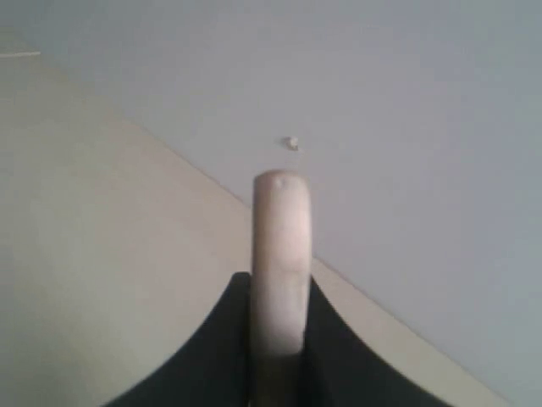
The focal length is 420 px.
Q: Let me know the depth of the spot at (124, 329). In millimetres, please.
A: 385 mm
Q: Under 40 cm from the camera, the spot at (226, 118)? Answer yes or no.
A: no
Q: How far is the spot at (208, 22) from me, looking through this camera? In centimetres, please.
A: 51.6 cm
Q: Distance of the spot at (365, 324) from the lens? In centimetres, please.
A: 48.3 cm
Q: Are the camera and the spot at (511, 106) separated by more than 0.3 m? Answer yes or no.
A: yes
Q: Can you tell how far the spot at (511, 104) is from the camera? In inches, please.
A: 14.4 in
